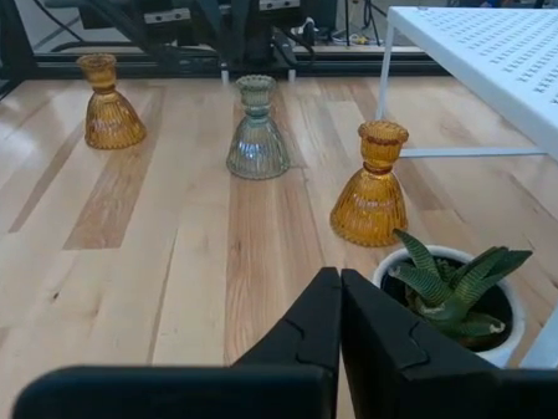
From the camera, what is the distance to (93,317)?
0.275 m

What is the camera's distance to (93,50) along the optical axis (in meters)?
0.717

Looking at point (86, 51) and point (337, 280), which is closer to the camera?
point (337, 280)

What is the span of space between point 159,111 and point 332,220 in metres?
0.318

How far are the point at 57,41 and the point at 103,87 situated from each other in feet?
1.129

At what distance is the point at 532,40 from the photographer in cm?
28.8

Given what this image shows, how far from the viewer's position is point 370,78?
659 millimetres

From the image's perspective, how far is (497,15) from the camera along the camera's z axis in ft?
1.161

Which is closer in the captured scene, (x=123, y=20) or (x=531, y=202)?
(x=531, y=202)

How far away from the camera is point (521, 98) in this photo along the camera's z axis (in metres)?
0.192

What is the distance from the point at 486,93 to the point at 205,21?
0.318 meters

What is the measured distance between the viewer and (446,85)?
645 mm

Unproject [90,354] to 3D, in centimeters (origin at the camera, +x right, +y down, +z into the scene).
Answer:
(-11.6, 9.0, 25.3)

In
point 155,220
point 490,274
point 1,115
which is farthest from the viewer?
point 1,115

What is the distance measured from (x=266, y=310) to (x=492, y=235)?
0.212m

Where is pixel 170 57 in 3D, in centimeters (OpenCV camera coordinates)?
(-16.8, -23.8, 64.4)

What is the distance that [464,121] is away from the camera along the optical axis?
53.5 centimetres

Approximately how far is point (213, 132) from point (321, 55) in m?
0.300

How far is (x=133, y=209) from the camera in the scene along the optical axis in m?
0.373

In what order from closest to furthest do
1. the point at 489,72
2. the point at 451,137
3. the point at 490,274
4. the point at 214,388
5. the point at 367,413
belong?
the point at 214,388, the point at 367,413, the point at 490,274, the point at 489,72, the point at 451,137

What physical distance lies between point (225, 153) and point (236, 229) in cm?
13.6

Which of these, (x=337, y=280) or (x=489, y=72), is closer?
(x=337, y=280)

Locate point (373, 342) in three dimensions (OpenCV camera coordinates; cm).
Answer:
(1.7, 2.3, 7.0)
